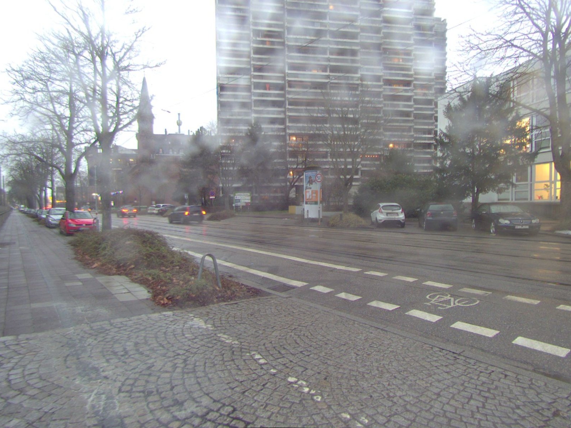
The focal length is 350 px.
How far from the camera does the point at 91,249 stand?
33.2 ft

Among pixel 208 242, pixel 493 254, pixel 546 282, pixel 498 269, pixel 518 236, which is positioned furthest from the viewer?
pixel 518 236

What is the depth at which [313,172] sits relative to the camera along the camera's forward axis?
24.1 meters

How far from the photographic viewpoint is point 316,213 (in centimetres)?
2784

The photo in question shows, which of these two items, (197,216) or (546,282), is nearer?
(546,282)

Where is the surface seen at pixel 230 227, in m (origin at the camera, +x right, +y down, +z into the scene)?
(-3.28, 0.77, 20.72)

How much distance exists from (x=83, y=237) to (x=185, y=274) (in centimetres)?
786

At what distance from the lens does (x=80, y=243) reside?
12174 mm

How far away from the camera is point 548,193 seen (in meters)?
26.8

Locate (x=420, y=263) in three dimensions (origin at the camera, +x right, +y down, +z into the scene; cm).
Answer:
(323, 115, 848)

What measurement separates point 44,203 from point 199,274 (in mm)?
41437

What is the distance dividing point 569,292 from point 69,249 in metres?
13.2

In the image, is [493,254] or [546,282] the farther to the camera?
[493,254]

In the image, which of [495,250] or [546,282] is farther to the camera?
[495,250]

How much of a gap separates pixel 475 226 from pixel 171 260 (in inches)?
640

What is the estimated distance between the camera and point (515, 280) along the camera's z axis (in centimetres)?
663

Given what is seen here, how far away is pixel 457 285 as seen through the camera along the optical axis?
6.47 m

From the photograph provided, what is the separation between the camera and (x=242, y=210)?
1884 inches

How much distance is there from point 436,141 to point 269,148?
37807 mm

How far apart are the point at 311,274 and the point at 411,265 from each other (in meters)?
2.45

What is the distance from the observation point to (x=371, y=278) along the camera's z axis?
7.29 metres

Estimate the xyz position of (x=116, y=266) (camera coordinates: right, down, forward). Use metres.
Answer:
(-3.96, 1.19, 8.13)

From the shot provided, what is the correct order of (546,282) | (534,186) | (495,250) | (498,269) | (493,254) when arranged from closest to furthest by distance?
1. (546,282)
2. (498,269)
3. (493,254)
4. (495,250)
5. (534,186)
